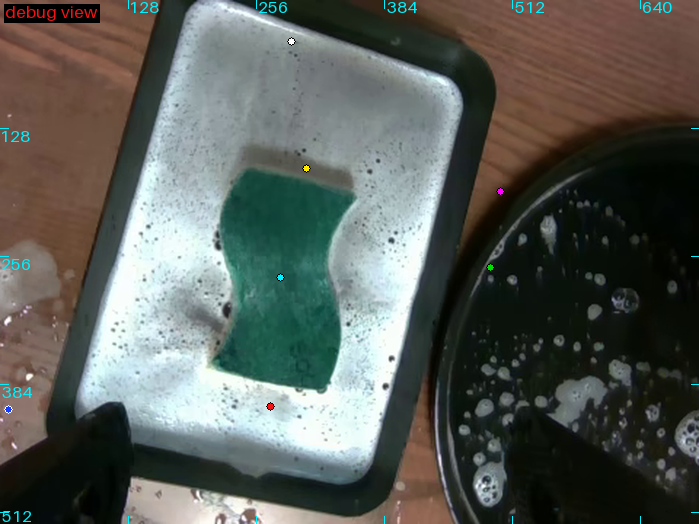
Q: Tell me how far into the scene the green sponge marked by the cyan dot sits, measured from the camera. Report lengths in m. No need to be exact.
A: Approximately 0.26 meters.
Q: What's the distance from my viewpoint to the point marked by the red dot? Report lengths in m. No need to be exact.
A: Approximately 0.27 meters.
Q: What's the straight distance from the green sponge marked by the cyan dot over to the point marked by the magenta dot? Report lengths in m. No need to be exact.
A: Approximately 0.16 meters.
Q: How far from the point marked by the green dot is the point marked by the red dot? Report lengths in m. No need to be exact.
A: Approximately 0.16 meters.
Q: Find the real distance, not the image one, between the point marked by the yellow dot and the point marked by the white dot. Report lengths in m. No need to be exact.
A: Approximately 0.07 meters.
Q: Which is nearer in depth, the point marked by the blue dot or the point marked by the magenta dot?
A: The point marked by the blue dot.
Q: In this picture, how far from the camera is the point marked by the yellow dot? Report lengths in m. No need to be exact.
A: Approximately 0.28 meters.
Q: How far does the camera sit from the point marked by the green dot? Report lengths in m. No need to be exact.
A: Approximately 0.31 meters.
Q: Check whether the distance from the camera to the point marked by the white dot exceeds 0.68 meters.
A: No.
